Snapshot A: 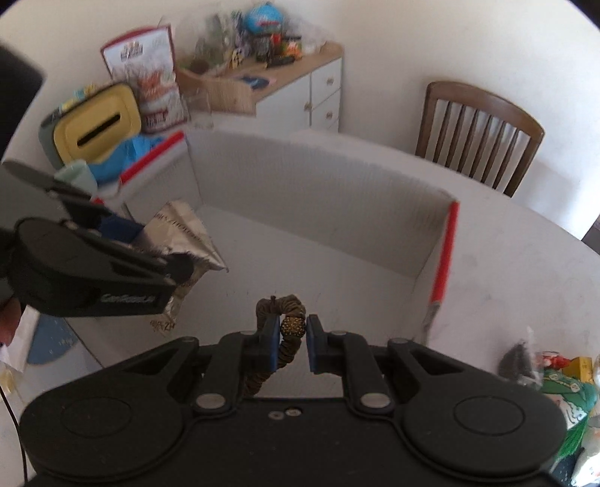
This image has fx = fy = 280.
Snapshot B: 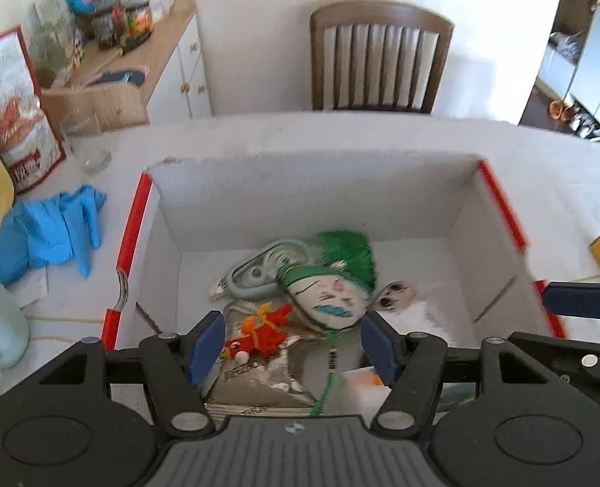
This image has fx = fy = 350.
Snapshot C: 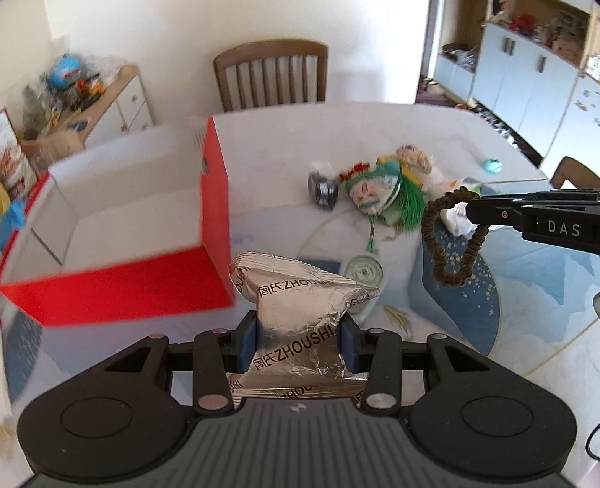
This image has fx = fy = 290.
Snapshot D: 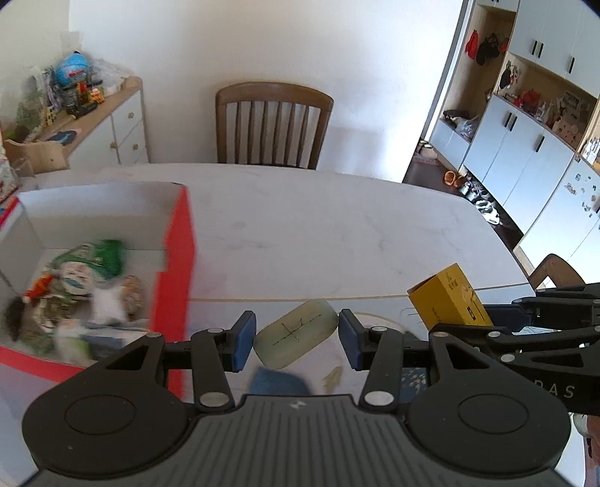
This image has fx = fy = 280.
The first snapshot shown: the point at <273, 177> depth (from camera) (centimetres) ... 26.8
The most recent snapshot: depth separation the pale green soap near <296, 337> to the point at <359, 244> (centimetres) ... 28.6
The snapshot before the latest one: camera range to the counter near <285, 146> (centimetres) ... 46.0
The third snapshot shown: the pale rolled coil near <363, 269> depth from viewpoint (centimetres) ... 29.0
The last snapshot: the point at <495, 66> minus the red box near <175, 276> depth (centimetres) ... 160.5
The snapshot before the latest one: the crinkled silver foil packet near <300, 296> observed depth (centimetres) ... 14.6
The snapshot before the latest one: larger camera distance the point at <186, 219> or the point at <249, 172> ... point at <249, 172>
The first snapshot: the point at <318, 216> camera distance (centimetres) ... 27.5
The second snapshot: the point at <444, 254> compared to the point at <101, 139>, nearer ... point at <444, 254>
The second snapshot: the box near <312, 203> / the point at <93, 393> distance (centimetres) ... 25.1
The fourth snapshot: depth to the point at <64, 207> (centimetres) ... 27.8
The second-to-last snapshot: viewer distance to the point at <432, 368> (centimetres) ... 7.6
